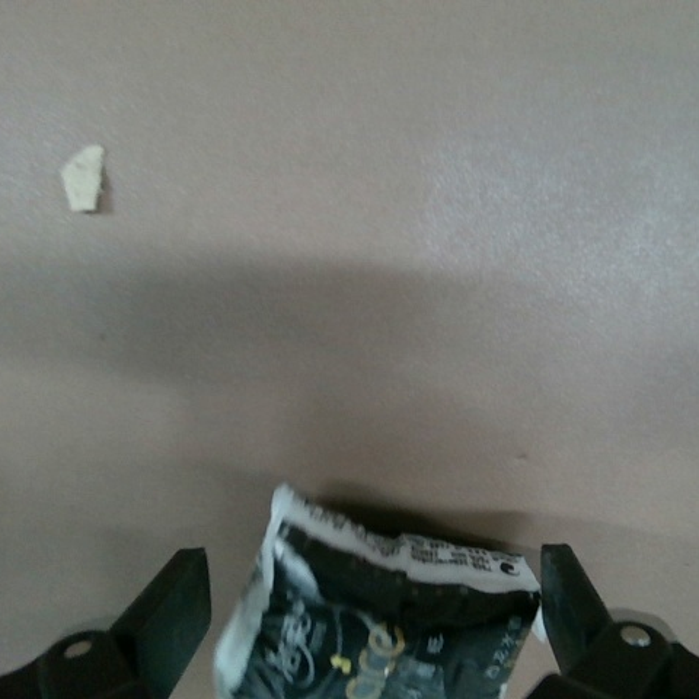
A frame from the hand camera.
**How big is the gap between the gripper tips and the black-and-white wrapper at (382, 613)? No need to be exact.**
It's 3 centimeters.

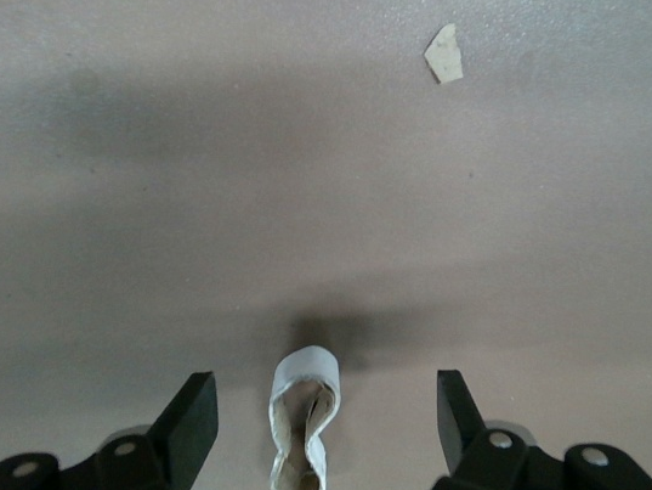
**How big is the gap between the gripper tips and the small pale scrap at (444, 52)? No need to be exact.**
It's 12 centimeters.

